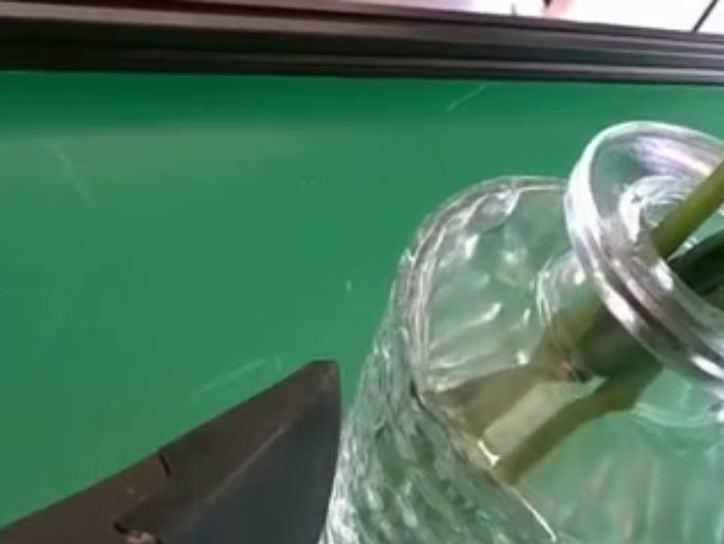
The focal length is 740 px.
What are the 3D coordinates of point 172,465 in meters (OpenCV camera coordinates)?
(-0.019, 0.020, 0.078)

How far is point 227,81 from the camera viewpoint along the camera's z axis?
23.5 centimetres

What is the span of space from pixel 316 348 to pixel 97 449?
0.175 feet

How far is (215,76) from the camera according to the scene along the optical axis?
238 mm

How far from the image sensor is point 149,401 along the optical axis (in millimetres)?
162

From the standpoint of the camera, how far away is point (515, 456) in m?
0.093

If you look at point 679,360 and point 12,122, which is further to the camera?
point 12,122

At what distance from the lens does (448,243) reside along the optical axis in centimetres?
10.7

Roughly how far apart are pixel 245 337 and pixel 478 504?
9.3cm

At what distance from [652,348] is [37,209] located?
0.152 m

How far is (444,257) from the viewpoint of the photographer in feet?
0.347

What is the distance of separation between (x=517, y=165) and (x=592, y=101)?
71mm

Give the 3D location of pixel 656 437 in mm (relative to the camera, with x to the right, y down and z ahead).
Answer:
(38, 21, 91)

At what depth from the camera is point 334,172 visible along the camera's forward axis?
22.4 centimetres

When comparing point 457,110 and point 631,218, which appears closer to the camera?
point 631,218

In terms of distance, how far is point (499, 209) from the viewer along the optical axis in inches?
4.23

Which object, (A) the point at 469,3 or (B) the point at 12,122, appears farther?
(A) the point at 469,3

